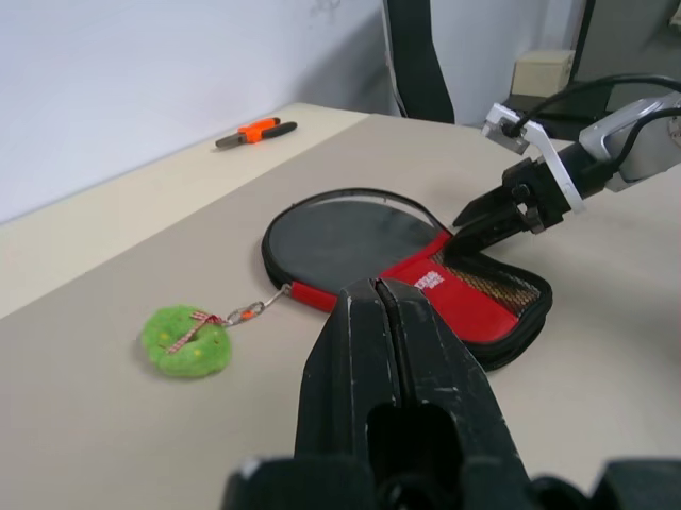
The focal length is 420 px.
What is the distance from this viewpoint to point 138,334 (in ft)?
1.125

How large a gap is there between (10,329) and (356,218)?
1.113 ft

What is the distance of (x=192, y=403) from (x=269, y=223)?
0.801 ft

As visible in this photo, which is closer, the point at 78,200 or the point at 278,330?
the point at 278,330

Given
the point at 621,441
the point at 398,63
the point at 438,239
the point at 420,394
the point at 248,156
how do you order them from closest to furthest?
the point at 420,394
the point at 621,441
the point at 438,239
the point at 248,156
the point at 398,63

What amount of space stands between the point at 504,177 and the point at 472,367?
1.056 ft

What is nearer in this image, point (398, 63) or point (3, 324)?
point (3, 324)

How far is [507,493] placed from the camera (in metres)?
0.051

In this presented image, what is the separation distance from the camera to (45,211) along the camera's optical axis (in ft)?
1.829

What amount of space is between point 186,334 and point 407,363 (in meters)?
0.287

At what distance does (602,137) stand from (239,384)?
0.324 metres

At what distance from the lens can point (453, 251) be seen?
0.387 metres

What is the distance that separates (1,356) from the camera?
33.5 centimetres

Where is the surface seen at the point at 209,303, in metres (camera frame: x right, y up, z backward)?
(-0.118, -0.043, -0.371)

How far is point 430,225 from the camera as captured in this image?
0.442 meters

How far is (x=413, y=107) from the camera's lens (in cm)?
89.2

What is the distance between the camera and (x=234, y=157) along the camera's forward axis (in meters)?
0.674

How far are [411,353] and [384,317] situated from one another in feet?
0.033

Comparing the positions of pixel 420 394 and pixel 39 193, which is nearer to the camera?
pixel 420 394

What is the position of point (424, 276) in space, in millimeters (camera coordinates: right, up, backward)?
(69, -19, -363)

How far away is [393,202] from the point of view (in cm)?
49.0

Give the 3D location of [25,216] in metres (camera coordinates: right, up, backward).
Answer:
(-0.421, 0.051, -0.552)

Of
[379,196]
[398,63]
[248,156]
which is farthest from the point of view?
[398,63]
